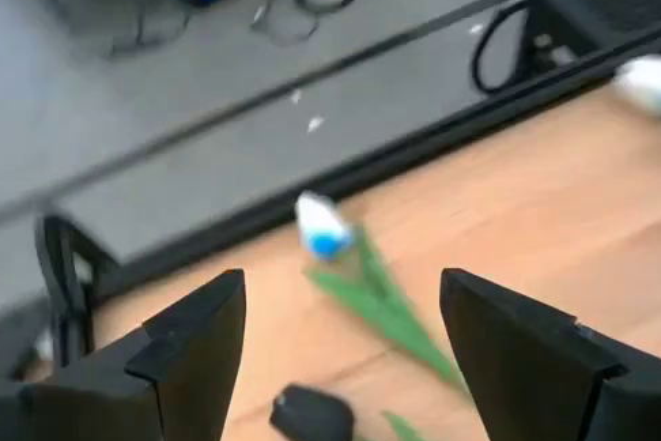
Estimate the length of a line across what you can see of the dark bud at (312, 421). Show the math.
True size ≈ 4.5 cm
Endpoints: (274, 408), (351, 436)
Size in the image = √((351 − 274)² + (436 − 408)²) = 82 px
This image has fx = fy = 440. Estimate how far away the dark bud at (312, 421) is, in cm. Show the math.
Distance = focal length × true size ÷ size in the image = 440 × 4.5 ÷ 82 = 24.1 cm
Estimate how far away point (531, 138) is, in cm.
34.0
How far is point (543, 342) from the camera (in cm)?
6.7
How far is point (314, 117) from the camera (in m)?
1.66
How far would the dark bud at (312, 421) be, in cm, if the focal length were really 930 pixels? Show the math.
Distance = focal length × true size ÷ size in the image = 930 × 4.5 ÷ 82 = 51.0 cm
